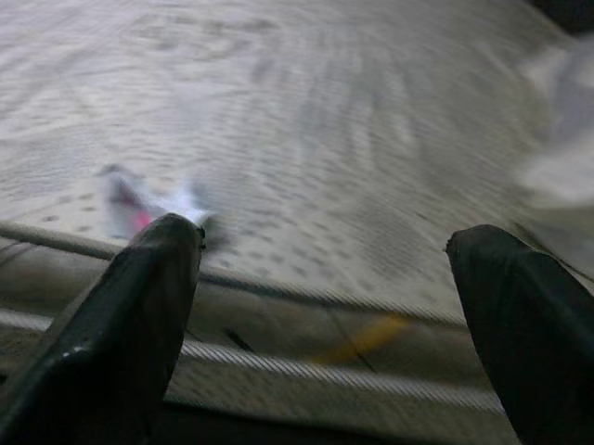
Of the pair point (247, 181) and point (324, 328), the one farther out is point (247, 181).
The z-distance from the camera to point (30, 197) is 29.3cm.
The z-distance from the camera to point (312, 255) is 31.0cm.
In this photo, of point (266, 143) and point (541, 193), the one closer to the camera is point (541, 193).
